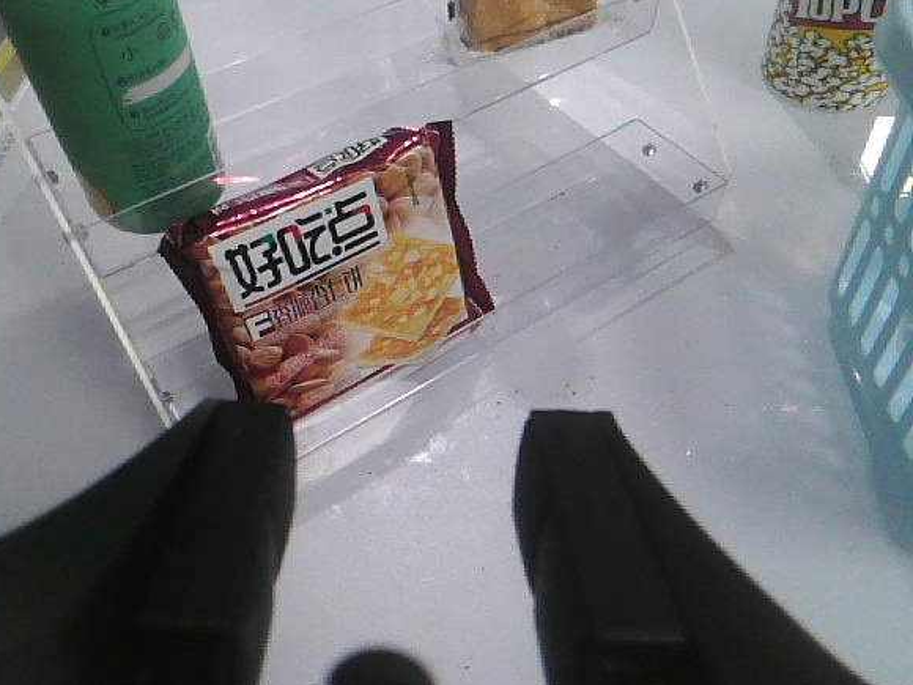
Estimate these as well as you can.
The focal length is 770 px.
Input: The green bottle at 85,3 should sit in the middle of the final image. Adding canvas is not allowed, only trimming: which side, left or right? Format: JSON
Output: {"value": "right"}
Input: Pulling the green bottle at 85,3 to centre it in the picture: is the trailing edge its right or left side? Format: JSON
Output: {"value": "left"}
